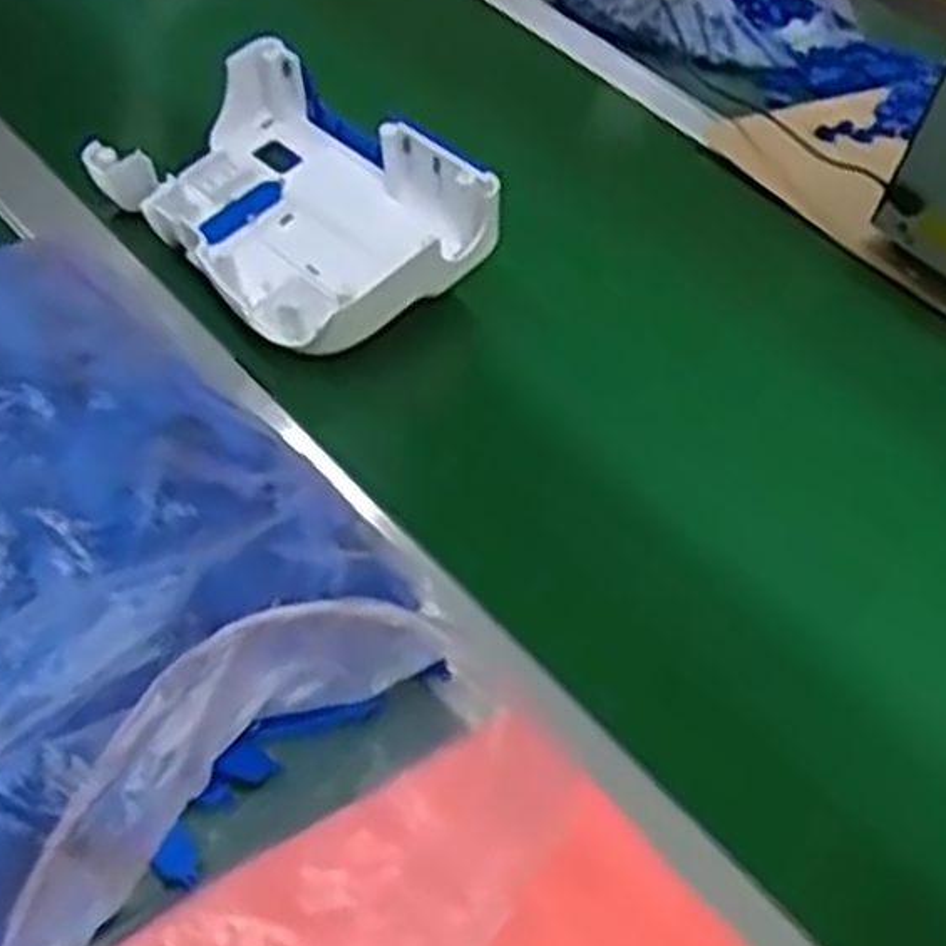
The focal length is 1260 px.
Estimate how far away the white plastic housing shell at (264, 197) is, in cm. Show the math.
Edge pixels: (228, 57), (470, 274)
Real size ≈ 16.7 cm
Size in the image = sqrt((470 - 228)^2 + (274 - 57)^2) = 325 px
Depth = focal length * real size / size in the image = 1260 * 16.7 / 325 = 64.7 cm
